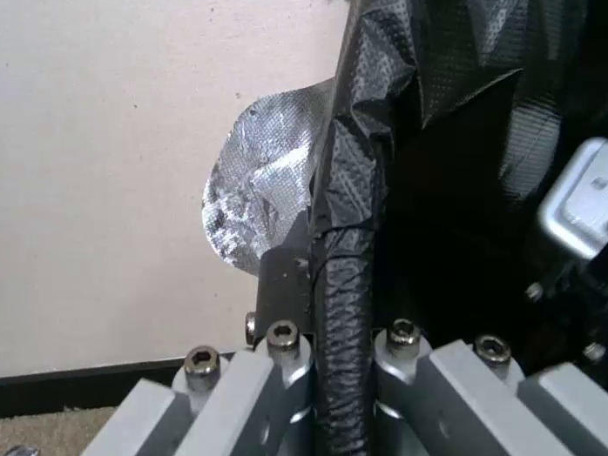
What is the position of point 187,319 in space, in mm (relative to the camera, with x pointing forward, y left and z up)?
(576, 159, -94)

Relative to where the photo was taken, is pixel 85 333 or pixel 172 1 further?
pixel 85 333

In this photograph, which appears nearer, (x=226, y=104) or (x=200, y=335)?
(x=226, y=104)

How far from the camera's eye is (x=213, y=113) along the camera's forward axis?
465mm

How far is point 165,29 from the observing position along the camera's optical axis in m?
0.424

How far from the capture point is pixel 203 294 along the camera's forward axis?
562 millimetres

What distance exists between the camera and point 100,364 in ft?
1.952

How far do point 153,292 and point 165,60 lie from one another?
23.5 centimetres

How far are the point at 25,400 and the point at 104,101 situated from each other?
0.370 metres

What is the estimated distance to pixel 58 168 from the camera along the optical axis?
474 millimetres

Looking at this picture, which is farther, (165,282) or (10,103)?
(165,282)

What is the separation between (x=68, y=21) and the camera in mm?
411

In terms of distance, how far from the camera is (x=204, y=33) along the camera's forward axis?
0.430 meters

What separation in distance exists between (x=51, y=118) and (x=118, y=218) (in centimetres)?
11.2

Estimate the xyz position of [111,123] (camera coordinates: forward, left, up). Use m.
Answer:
(0.458, 0.214, 0.087)

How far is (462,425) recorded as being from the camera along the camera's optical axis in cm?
8.1

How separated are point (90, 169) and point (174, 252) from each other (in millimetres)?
125

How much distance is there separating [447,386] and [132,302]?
0.540 metres

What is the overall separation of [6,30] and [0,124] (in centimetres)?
8.2

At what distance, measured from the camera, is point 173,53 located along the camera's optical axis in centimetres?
43.5

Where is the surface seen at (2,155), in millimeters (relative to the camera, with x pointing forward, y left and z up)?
(462, 343, 62)
